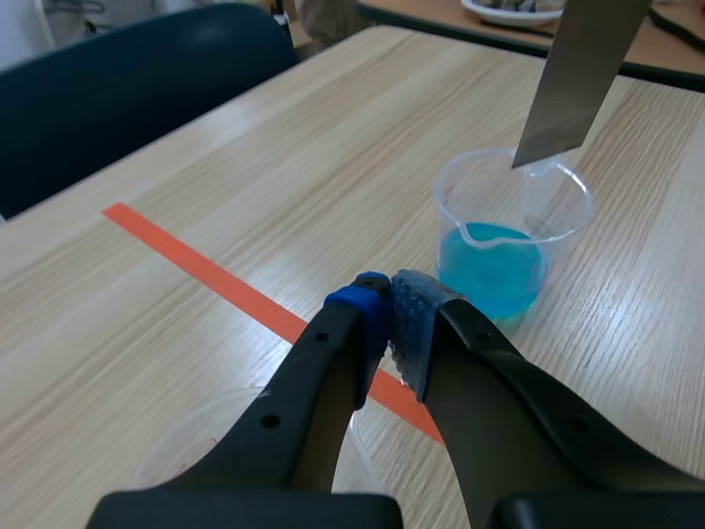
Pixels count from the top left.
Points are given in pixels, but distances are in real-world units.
The direct distance between the spot at pixel [12, 140] and the spot at pixel [375, 326] works out to 52.3 cm.
The direct distance between the spot at pixel [527, 127] and the spot at pixel [31, 81] works out to 52.0 cm.
The direct distance between the spot at pixel [106, 84] and the spot at pixel [398, 67] works out to 36.8 cm.
Measured from the camera, the spot at pixel [527, 127] is 20.8 cm away.
Of the spot at pixel [106, 84] and the spot at pixel [398, 67], the more distant from the viewpoint is the spot at pixel [398, 67].
The spot at pixel [12, 140] has a depth from the camera of 44.6 cm.
